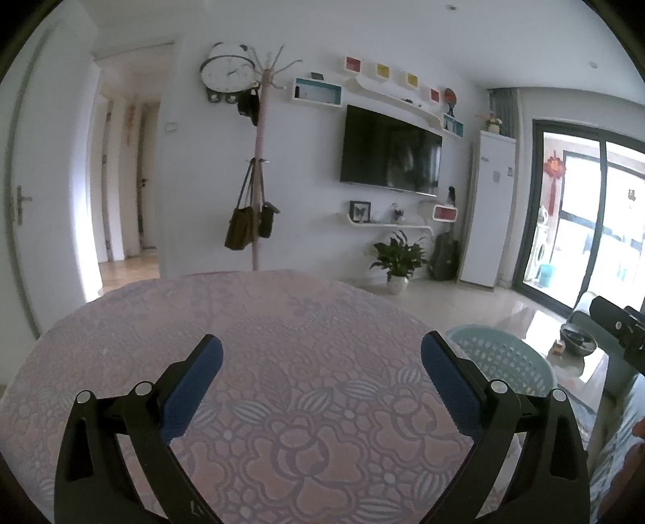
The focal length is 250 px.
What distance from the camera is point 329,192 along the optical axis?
1.827 m

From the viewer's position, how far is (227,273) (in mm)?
432

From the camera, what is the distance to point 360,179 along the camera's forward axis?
1.845m

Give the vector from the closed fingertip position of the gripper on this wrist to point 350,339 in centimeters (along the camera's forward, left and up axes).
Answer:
(15.4, -3.4, -5.1)

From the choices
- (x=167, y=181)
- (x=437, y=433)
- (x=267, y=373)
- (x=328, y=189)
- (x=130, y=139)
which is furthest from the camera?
(x=130, y=139)

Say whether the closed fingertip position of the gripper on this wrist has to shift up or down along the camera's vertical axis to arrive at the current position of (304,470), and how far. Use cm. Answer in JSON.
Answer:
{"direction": "down", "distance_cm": 10.4}

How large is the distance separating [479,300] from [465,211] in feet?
3.486

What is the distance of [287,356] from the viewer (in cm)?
25.1

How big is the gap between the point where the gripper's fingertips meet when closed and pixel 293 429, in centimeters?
9.8

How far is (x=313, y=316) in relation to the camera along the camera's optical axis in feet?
1.068

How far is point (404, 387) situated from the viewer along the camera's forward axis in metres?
0.207

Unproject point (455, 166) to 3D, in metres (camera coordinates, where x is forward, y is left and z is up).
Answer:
(2.246, -1.438, 1.092)

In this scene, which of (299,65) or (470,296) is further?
(470,296)

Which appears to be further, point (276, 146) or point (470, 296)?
point (470, 296)

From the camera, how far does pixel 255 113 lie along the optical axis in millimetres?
1269

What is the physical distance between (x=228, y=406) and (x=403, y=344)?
0.668 feet

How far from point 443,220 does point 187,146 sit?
231.9 cm

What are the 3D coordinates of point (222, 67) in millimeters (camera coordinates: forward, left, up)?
(1175, 679, 1362)

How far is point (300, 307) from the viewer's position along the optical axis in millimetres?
345

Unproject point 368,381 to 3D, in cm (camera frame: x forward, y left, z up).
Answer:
(21.9, -4.4, -11.0)

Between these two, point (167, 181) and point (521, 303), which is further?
point (521, 303)

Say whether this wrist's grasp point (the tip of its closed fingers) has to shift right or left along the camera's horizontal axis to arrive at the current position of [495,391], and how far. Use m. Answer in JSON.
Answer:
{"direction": "right", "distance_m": 0.053}

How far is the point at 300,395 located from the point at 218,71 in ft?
6.137

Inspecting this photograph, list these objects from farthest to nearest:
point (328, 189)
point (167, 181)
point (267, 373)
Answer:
point (328, 189)
point (167, 181)
point (267, 373)

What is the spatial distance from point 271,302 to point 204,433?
8.79 inches

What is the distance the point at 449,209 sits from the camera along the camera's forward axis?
88.05 inches

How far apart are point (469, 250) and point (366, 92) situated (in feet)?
6.200
